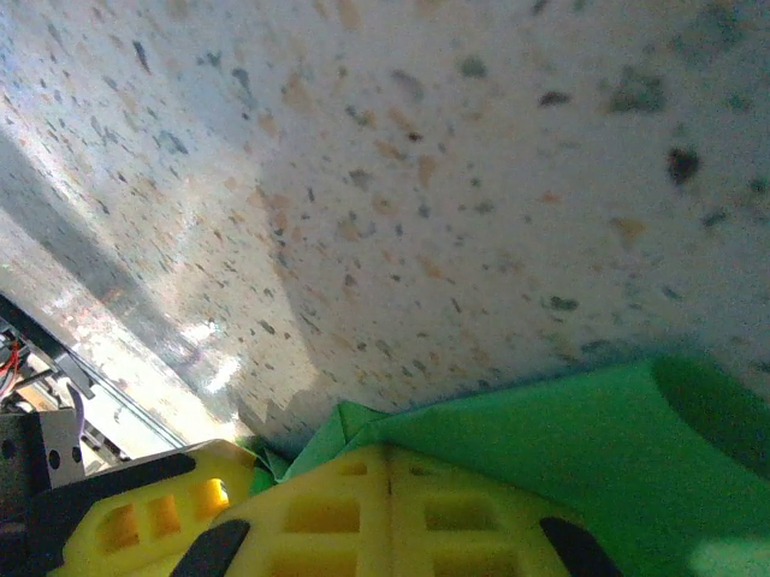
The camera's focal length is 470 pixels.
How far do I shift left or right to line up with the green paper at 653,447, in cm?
right: 2.7
